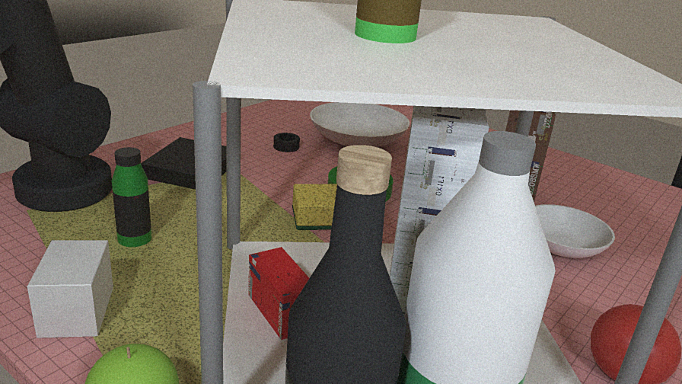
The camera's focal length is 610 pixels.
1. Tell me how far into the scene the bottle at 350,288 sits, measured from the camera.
It's 35.4 cm away.
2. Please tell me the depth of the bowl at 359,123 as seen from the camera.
That's 122.7 cm.
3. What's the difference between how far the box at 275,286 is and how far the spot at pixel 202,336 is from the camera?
16.5 cm.
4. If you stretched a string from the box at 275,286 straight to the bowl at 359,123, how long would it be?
The distance is about 65.8 cm.
